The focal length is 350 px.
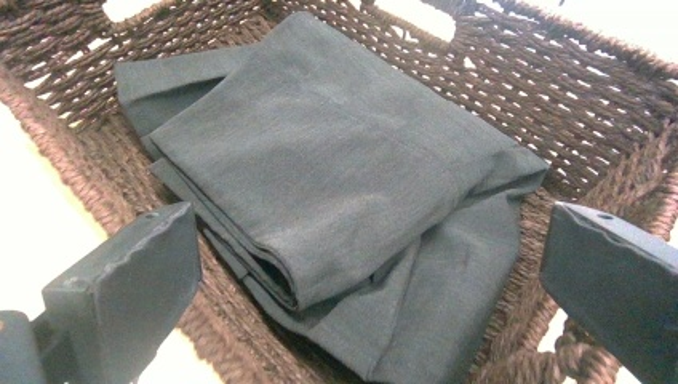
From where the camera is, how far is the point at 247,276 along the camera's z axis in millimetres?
223

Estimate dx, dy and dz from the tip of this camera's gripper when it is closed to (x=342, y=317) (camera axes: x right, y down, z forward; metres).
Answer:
(-0.006, 0.063, 0.078)

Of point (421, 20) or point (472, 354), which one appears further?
point (421, 20)

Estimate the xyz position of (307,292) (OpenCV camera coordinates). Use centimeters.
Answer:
(-1.6, 5.1, 17.7)

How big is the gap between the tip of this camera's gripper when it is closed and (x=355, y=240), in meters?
0.089

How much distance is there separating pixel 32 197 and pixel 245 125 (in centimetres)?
19.5

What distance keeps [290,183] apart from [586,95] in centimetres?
20.6

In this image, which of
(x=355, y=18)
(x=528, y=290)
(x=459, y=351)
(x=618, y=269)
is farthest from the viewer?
(x=355, y=18)

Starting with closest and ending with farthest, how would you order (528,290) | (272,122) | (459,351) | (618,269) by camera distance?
(618,269) < (459,351) < (528,290) < (272,122)

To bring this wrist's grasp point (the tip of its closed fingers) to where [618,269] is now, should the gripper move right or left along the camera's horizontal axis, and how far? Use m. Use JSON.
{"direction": "right", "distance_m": 0.047}

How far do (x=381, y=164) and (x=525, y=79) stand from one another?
4.89 inches

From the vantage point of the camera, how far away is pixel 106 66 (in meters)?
0.291

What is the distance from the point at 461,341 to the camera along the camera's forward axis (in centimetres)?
17.9

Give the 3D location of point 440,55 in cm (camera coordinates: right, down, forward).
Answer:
(8.3, -11.1, 28.3)

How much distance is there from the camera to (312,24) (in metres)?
0.311

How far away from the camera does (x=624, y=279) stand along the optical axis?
0.067 meters

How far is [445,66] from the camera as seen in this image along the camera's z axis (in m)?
0.287

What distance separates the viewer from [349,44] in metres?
0.310

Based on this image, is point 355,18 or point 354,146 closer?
point 354,146

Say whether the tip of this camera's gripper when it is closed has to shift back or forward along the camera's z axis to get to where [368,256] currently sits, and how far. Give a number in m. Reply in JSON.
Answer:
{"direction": "forward", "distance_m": 0.085}

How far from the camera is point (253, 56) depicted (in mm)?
287

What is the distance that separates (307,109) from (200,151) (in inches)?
3.37

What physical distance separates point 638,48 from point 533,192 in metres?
0.113

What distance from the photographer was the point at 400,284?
0.677 feet

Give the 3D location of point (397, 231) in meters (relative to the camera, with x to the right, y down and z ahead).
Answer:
(0.035, 0.024, 0.207)

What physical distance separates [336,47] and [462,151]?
146 millimetres

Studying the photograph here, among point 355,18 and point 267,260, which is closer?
point 267,260
